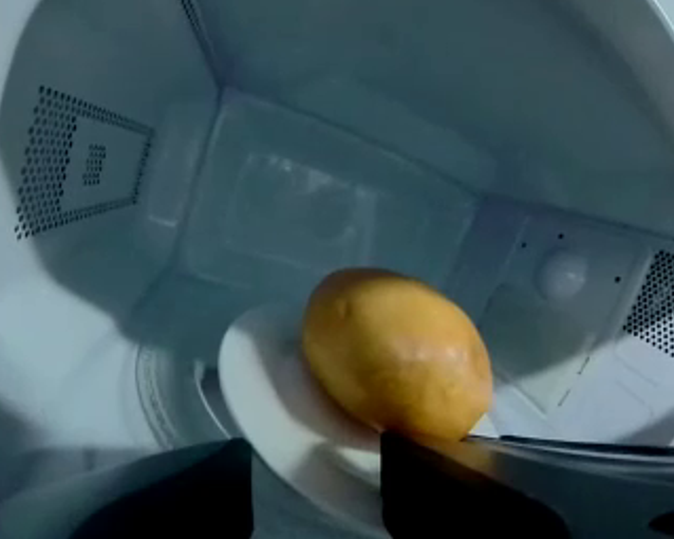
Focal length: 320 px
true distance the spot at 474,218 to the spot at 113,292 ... 335 millimeters
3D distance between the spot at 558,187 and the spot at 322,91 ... 183 millimeters
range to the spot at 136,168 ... 182 millimeters
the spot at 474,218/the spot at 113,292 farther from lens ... the spot at 474,218
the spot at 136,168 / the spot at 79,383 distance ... 141 millimeters
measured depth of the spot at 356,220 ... 319 millimeters
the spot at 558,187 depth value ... 207 millimeters
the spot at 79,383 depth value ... 103 millimeters
